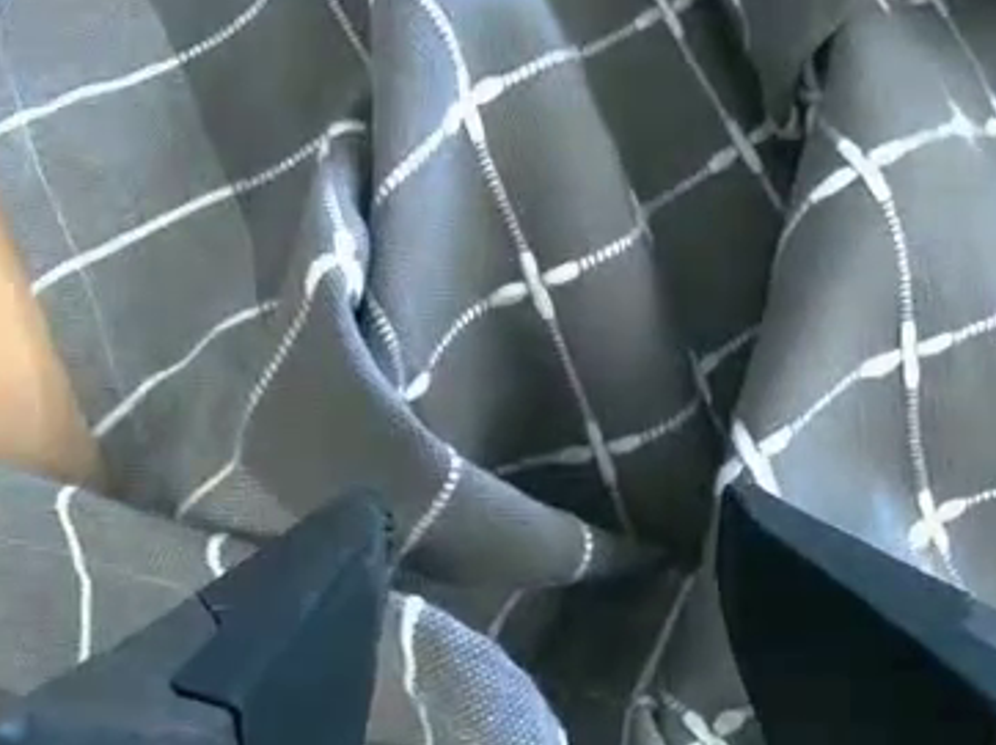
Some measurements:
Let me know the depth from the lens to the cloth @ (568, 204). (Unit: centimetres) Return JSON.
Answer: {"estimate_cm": 14.9}
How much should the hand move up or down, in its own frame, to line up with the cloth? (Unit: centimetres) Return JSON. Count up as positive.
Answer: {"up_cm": 3.2}
